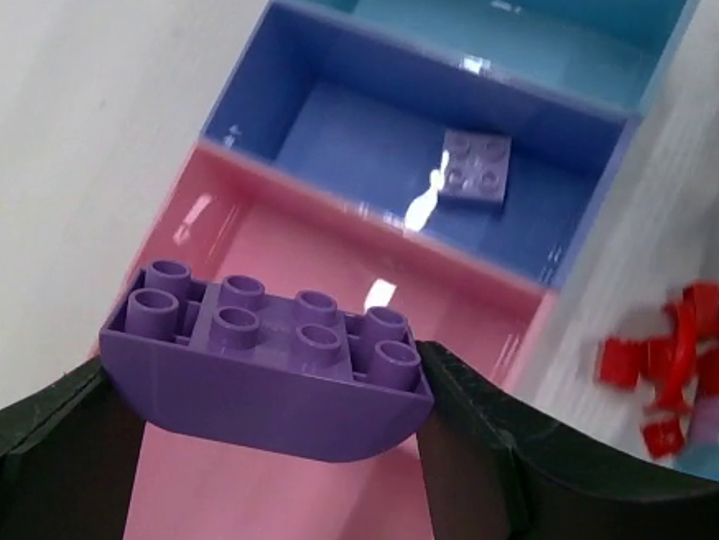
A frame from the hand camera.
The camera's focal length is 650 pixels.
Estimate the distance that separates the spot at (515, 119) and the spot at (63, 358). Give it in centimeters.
My estimate is 26.9 centimeters.
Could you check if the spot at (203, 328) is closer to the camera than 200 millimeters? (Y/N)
Y.
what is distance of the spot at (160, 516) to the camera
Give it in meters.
The depth is 0.320 meters.
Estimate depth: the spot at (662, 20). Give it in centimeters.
I'd estimate 30.9 centimeters.
